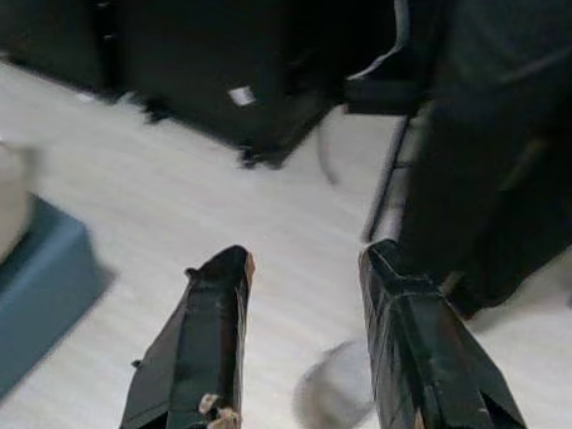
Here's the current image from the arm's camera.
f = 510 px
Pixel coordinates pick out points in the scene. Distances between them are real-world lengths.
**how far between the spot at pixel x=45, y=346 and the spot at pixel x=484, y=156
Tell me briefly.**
Roughly 27.9 in.

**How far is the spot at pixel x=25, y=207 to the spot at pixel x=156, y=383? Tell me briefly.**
Roughly 26.9 in in a straight line.

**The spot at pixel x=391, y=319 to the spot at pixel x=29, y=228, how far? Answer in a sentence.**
The distance is about 29.5 in.

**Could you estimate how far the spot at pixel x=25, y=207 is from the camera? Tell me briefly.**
26.1 in or so.

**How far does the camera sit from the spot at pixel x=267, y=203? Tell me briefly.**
41.4 in, roughly.

